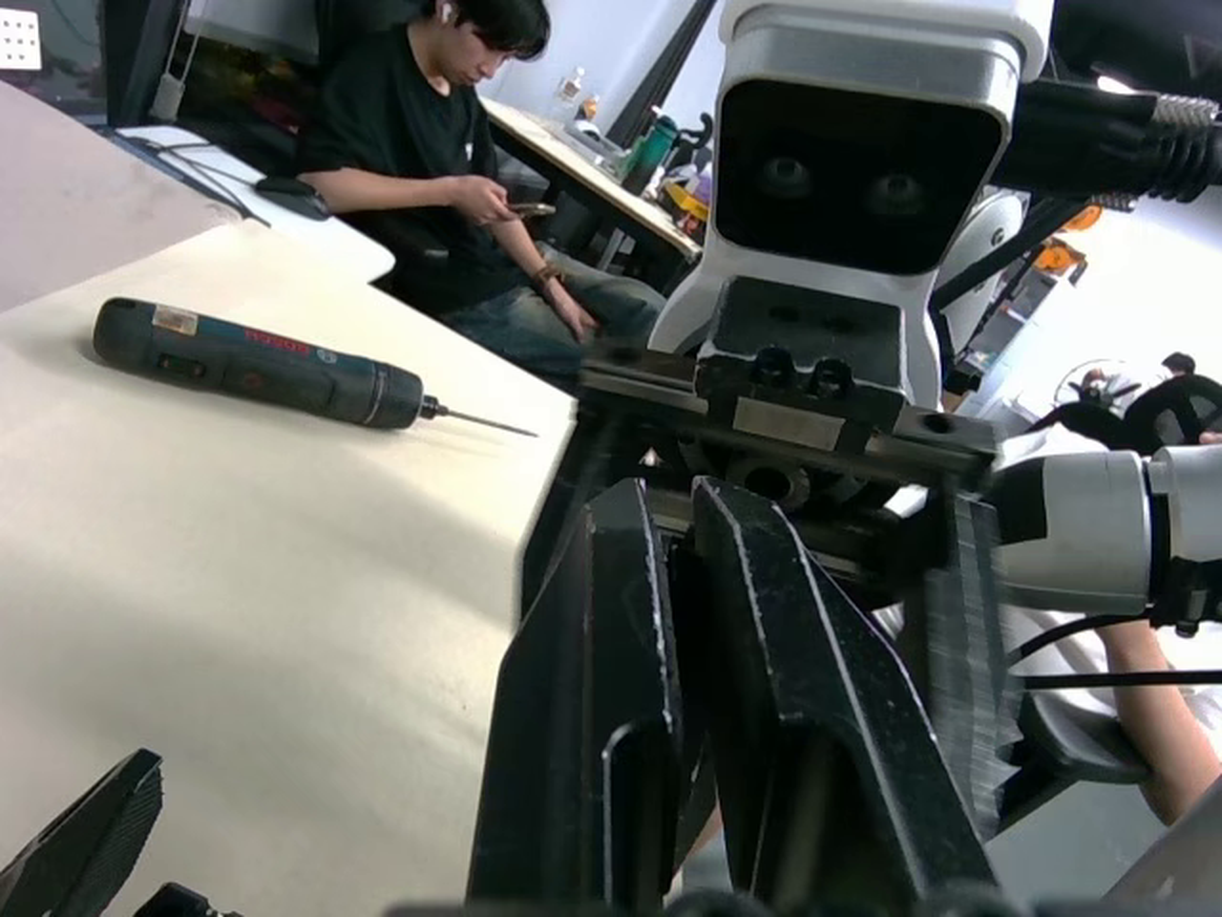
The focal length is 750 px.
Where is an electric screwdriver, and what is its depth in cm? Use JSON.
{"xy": [251, 365], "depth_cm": 38.9}
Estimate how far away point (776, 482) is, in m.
0.143
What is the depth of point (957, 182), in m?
0.113
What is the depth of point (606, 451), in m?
0.140
